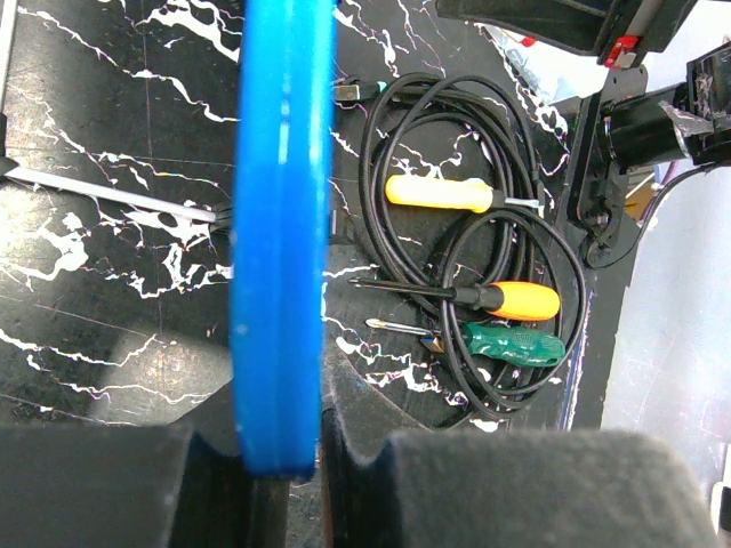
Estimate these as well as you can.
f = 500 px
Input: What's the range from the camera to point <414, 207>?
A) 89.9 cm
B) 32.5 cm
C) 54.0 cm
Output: B
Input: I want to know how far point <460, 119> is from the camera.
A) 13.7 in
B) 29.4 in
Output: A
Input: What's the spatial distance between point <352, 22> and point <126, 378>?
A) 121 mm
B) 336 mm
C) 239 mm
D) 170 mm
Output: C
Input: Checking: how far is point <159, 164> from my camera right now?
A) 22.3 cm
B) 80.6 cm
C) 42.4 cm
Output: A
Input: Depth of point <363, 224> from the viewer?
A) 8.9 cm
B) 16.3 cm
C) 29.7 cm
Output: C
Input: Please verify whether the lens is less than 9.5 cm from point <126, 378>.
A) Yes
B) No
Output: B
